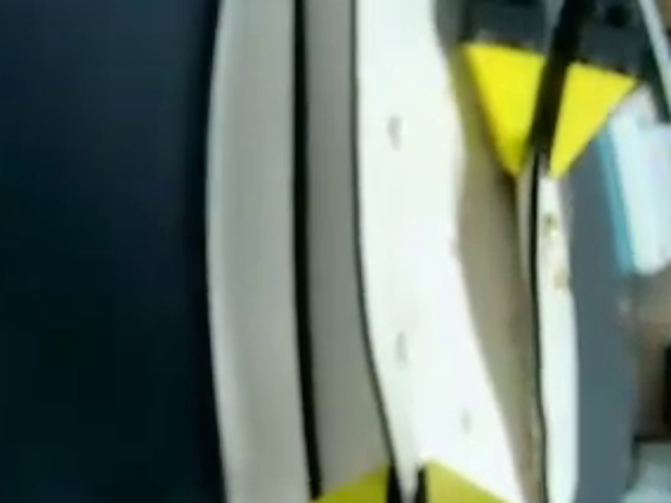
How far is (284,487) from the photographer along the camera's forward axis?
12.6 centimetres

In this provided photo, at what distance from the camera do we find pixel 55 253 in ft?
0.335

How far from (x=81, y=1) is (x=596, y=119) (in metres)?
0.150

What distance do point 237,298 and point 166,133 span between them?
0.048 m

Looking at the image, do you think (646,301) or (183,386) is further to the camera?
(646,301)

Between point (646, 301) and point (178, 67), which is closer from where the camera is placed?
point (178, 67)

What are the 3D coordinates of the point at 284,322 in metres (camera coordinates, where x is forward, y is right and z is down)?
(0.134, -0.014, 0.019)

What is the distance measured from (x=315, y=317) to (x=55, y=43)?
0.331 ft

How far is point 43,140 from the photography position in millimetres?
102

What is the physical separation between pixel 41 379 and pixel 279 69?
108mm

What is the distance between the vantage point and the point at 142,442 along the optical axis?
0.360 ft

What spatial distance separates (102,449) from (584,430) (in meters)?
0.334

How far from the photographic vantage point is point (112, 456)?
0.339ft

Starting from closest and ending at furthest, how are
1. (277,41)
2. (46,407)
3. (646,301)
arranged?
(46,407) → (277,41) → (646,301)

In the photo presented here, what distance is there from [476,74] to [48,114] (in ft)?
0.375

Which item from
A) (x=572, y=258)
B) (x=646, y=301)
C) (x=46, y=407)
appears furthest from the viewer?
(x=646, y=301)

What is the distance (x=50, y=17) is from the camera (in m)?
0.103

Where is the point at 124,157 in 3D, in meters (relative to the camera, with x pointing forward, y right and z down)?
(0.117, -0.053, -0.024)

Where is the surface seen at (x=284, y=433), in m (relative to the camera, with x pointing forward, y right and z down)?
(0.129, -0.015, 0.048)

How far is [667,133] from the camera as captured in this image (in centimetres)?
136.1

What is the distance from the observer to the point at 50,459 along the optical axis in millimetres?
93

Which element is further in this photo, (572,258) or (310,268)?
(572,258)

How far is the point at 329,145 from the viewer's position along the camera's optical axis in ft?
0.486
